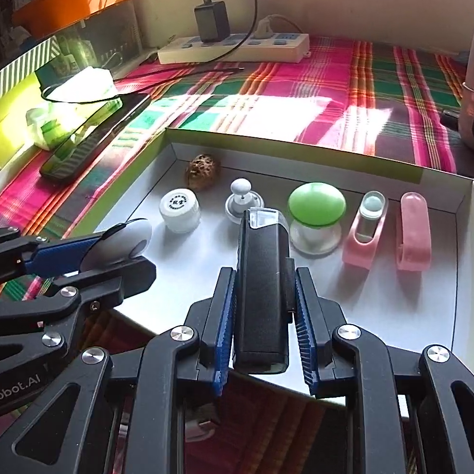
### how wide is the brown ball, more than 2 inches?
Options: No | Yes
No

